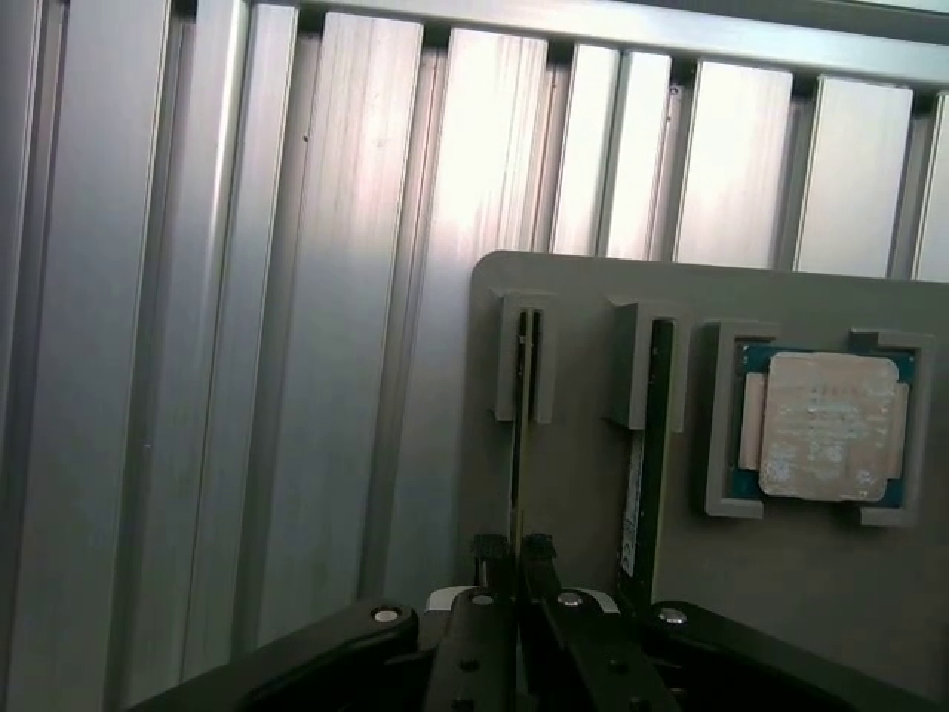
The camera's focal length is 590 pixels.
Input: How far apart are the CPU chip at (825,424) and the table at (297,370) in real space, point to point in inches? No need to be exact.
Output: It's about 6 inches.
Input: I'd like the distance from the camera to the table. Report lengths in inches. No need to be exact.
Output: Somewhere near 7 inches.
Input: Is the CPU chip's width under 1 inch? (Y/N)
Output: N
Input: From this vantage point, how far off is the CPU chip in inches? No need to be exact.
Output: Roughly 7 inches.
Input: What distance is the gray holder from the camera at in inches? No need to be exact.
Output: Roughly 7 inches from the viewpoint.
